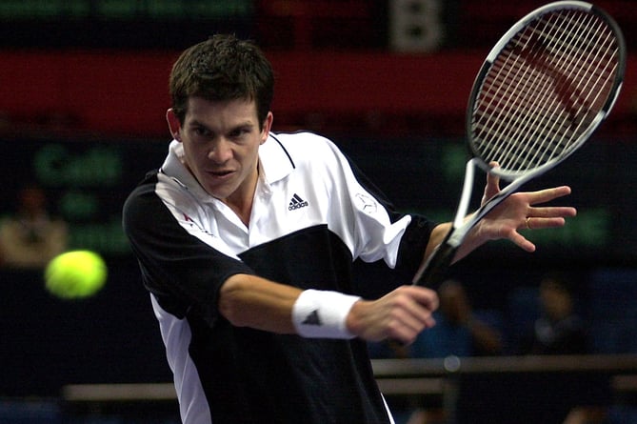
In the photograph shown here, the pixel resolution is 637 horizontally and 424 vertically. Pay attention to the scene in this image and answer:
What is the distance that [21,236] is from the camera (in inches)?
730

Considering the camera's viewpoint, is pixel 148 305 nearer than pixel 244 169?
No

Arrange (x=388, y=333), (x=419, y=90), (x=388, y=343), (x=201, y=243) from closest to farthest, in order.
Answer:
(x=388, y=333) < (x=201, y=243) < (x=388, y=343) < (x=419, y=90)

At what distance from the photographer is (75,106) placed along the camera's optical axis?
875 inches

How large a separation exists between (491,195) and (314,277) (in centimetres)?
68

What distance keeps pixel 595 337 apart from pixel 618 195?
123 centimetres

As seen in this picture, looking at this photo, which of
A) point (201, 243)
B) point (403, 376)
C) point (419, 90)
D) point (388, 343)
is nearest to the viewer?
point (201, 243)

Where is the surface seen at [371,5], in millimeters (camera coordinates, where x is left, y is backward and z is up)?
(-495, -23031, 1920)

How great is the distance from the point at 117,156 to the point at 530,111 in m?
10.2

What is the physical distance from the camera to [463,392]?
13.3m

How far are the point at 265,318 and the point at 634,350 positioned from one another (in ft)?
40.4

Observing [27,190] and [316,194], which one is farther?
[27,190]

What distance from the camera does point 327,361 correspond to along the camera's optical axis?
7.04 m

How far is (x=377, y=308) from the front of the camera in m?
5.87

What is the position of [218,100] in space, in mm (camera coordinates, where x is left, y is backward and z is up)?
(267, -6617, 297)

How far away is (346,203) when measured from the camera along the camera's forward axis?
7.39m

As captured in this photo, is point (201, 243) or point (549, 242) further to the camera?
point (549, 242)

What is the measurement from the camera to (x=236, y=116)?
21.8 feet

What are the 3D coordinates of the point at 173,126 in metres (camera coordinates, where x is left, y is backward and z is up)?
(0.41, -7.04, 0.24)

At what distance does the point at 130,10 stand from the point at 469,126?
48.7ft

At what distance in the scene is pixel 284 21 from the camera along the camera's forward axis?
22.8 m

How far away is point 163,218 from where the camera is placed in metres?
6.85

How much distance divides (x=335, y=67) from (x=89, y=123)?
2.25m
